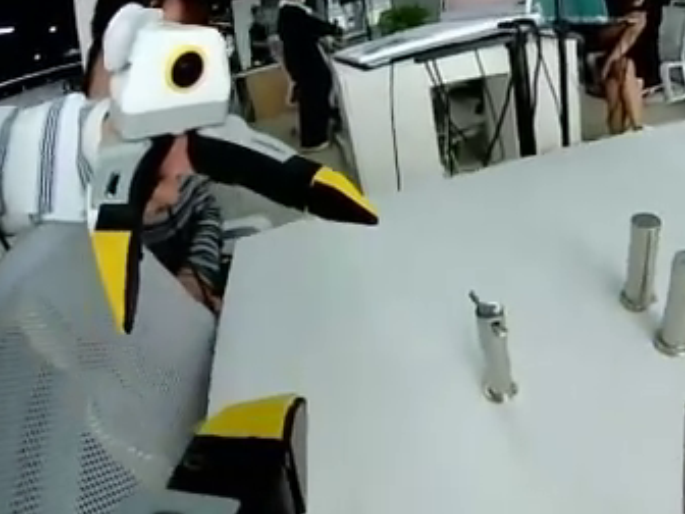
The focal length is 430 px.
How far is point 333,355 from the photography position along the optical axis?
0.292m

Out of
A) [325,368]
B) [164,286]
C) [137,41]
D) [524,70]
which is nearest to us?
[137,41]

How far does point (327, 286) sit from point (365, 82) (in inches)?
66.34

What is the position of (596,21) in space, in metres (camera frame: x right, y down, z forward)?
(0.944, -0.933, 1.298)

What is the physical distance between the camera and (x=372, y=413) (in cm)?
24.0

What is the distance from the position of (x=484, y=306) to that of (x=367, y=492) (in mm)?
111

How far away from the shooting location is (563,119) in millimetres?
1670

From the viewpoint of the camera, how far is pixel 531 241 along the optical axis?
339mm

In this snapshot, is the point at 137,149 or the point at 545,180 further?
the point at 545,180

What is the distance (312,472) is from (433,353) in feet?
0.353

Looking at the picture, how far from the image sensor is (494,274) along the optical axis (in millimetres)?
316

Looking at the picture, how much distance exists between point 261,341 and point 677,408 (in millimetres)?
281

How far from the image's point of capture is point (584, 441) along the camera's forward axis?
176mm

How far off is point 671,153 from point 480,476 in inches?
18.46

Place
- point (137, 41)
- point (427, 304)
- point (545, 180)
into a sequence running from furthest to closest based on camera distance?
point (545, 180)
point (427, 304)
point (137, 41)

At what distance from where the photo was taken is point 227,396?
285 mm

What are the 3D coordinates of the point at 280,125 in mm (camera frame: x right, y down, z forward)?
(-713, -1363, 4481)

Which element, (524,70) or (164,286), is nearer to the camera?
(164,286)

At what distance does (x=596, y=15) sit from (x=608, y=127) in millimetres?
745

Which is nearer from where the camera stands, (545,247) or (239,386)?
(239,386)

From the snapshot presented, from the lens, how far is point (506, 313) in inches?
10.90

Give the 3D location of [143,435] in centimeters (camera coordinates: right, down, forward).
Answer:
(-14.2, 11.9, 25.5)

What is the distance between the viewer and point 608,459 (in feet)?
0.531
